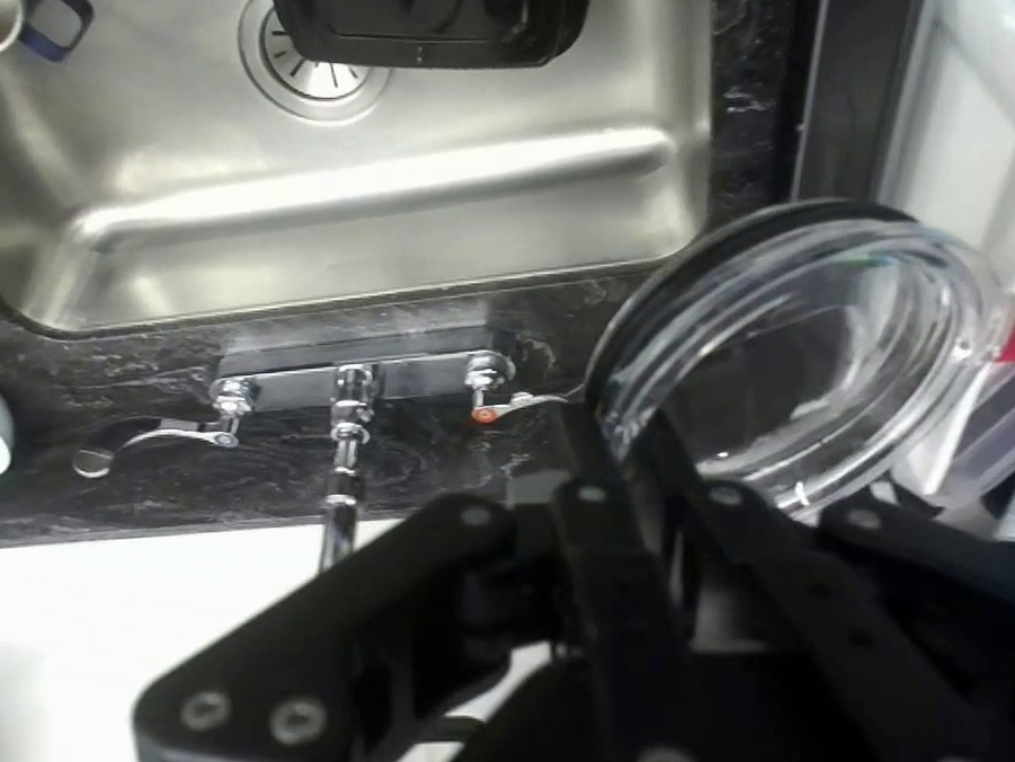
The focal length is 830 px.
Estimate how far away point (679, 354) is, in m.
0.160
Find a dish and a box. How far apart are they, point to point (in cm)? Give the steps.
Dish: at (996, 120), depth ≈ 25.9 cm
Box: at (429, 7), depth ≈ 56.4 cm
Offset in the image plane ≈ 25.3 cm
Depth offset = 56.4 - 25.9 = 30.5 cm
Total distance = sqrt(offset in the image plane^2 + depth offset^2) = sqrt(25.3^2 + 30.5^2) = 39.6 cm
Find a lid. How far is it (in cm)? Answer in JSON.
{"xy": [794, 352], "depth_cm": 18.4}
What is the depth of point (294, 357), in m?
0.691
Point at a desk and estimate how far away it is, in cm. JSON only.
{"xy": [163, 492], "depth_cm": 81.0}
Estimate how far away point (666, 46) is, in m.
0.605
